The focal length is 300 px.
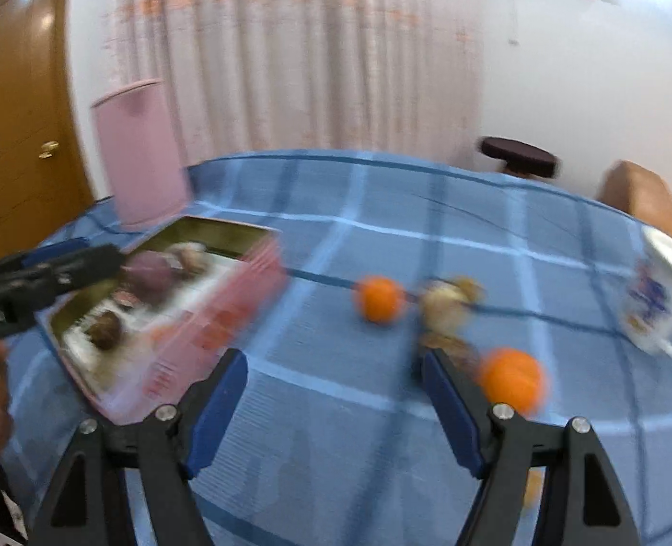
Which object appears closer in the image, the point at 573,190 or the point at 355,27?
the point at 355,27

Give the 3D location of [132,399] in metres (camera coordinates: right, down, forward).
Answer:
(-0.116, 0.072, 0.126)

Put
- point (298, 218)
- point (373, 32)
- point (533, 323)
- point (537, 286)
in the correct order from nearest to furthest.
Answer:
point (533, 323)
point (537, 286)
point (298, 218)
point (373, 32)

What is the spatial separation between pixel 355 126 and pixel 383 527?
1.468m

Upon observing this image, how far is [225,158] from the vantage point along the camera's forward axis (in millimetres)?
456

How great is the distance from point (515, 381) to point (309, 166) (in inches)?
14.56

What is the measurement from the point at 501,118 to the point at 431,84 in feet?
2.508

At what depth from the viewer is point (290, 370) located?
19.1cm

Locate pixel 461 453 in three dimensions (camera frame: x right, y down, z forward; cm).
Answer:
(3.6, 5.2, 6.7)

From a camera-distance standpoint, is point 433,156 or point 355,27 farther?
point 433,156

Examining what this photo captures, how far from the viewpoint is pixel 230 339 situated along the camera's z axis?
207mm

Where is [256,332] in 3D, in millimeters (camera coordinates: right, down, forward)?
(-61, 46, 219)

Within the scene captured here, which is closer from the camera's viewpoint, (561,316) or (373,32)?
(561,316)

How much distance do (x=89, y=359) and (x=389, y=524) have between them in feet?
0.873

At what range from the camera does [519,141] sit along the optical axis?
188.3cm

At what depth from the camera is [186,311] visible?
239 mm

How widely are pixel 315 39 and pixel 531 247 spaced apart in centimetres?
127.8

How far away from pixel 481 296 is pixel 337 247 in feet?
0.505

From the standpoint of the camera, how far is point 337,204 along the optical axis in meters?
0.374

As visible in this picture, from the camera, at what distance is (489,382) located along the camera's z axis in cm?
14.8

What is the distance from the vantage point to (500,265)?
0.899 feet

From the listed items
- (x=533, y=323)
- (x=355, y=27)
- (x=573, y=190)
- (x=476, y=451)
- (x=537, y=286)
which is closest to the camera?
(x=476, y=451)

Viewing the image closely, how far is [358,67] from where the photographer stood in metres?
1.154
